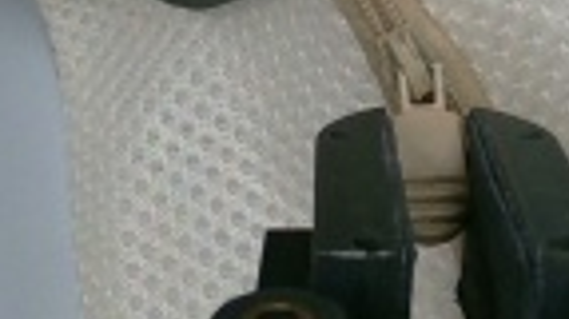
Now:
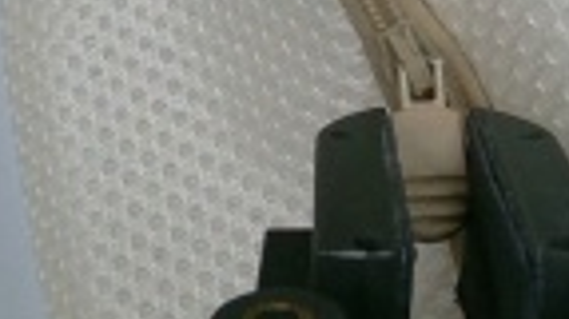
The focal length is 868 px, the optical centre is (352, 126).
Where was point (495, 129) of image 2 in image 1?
on the gripper
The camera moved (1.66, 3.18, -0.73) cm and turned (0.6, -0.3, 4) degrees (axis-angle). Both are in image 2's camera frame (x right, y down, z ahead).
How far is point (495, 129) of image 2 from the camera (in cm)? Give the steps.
In image 1: it moves with the camera, so can't triangulate
Depth by eye ~ 9.2 cm
